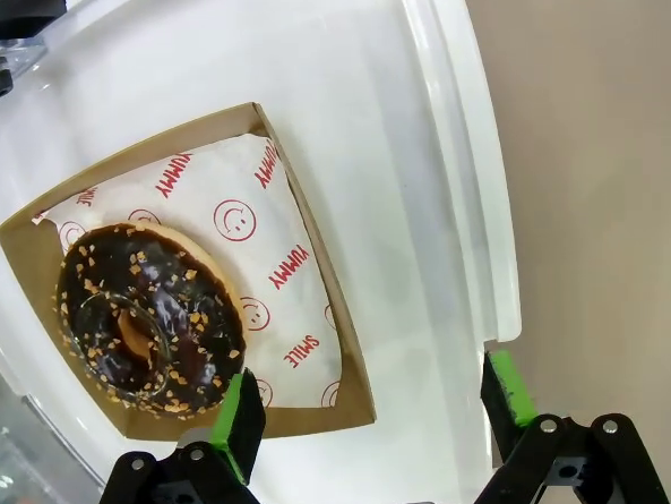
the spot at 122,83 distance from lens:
12.9cm
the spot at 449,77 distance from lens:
11.4cm
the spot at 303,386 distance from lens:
18.7cm
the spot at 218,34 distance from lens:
12.1cm
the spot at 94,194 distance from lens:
15.2cm
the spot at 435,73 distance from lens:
11.5cm
